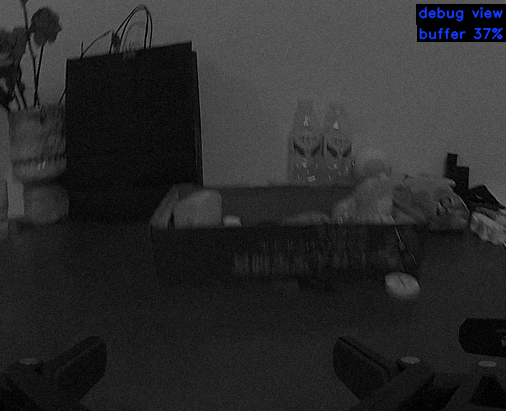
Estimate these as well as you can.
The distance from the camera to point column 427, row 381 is 78 mm.
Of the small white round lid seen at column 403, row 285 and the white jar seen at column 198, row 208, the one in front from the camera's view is the small white round lid.
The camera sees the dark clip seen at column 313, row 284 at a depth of 384 mm.
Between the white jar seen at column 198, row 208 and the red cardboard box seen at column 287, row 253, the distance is 172 mm.
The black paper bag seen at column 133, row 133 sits 609 mm from the camera.
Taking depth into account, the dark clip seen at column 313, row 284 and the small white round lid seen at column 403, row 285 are 104 mm apart.
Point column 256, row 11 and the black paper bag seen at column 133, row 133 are 366 mm apart.
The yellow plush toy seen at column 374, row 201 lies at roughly 465 mm from the camera.
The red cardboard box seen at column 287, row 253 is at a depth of 387 mm.
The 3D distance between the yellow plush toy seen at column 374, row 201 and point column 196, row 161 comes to 316 mm.
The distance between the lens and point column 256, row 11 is 674 mm.
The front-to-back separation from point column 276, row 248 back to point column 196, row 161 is 242 mm.
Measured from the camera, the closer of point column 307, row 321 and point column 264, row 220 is point column 307, row 321.
